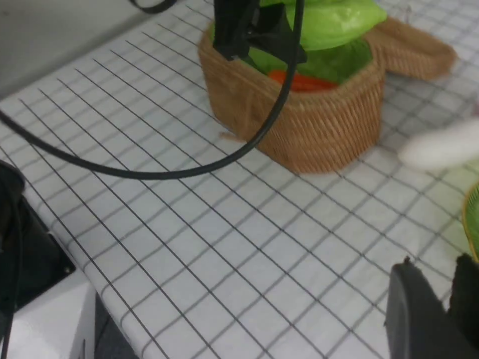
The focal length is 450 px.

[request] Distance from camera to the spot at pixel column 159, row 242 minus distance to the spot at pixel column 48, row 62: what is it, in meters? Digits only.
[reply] -0.353
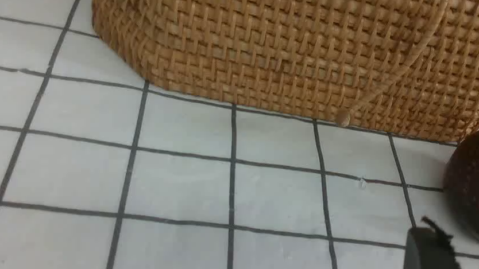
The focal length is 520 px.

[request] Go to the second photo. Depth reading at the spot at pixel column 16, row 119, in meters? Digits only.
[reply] 0.251
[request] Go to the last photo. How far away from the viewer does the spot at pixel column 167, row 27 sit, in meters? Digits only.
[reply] 0.250
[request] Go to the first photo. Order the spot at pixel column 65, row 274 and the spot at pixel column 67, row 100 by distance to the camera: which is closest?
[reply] spot at pixel column 65, row 274
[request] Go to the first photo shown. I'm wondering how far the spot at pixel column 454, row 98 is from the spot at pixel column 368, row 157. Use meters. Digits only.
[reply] 0.182
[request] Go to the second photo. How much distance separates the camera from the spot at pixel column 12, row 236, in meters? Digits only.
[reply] 0.210
